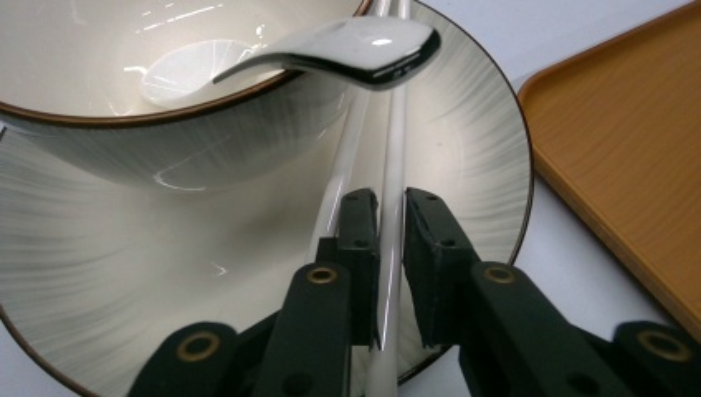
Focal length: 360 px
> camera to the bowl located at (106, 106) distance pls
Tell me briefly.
119 mm or so.
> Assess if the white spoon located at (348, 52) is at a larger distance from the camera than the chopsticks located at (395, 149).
no
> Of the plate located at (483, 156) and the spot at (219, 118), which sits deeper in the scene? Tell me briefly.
The plate located at (483, 156) is more distant.
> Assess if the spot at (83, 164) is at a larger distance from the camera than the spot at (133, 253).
no
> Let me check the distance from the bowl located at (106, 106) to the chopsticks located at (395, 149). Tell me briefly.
~98 mm
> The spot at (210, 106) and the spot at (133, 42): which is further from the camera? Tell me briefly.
I think the spot at (133, 42).
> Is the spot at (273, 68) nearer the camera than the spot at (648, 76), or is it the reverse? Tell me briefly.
That's the spot at (273, 68).
